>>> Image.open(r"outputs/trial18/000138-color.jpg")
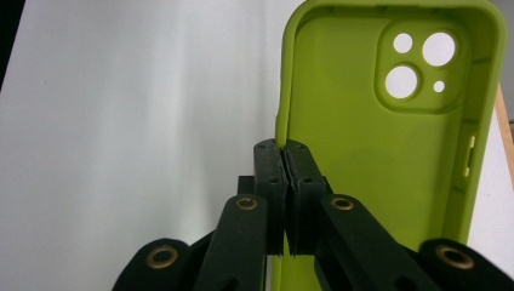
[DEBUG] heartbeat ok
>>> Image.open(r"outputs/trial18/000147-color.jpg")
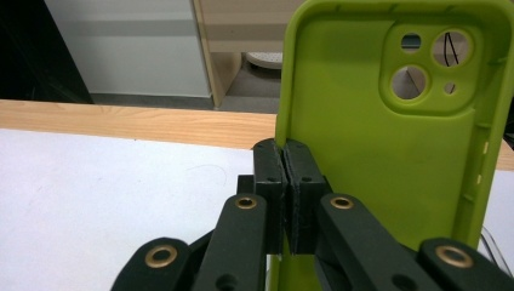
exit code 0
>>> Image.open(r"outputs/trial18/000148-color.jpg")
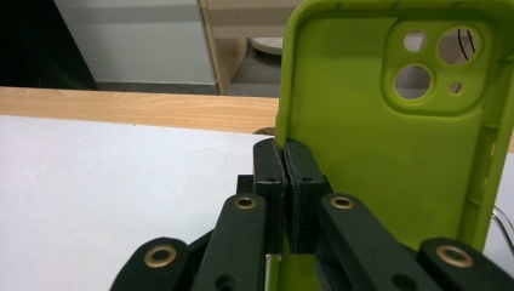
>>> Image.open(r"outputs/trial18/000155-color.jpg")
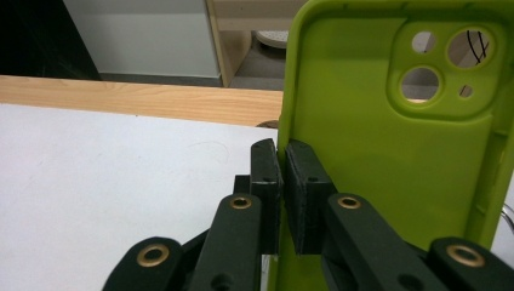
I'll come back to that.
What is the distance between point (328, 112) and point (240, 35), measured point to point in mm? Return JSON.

{"estimate_mm": 1660}

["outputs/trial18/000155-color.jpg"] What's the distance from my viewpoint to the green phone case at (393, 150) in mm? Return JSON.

{"estimate_mm": 89}

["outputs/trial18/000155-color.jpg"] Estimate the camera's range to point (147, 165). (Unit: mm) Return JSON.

{"estimate_mm": 229}

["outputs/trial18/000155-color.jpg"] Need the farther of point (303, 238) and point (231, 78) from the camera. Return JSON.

{"estimate": "point (231, 78)"}

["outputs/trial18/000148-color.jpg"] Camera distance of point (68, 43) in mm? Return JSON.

{"estimate_mm": 1190}

